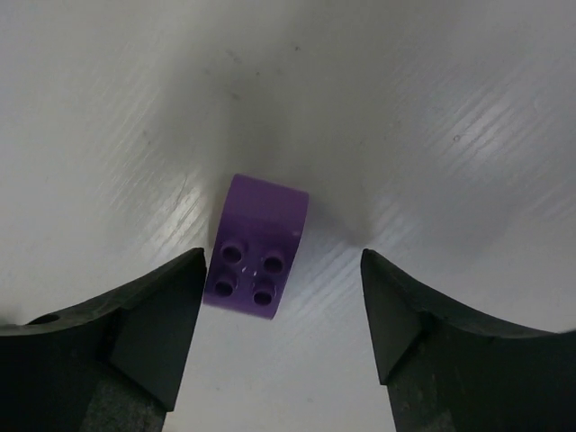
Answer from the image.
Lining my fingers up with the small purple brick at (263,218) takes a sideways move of 0.6 centimeters left.
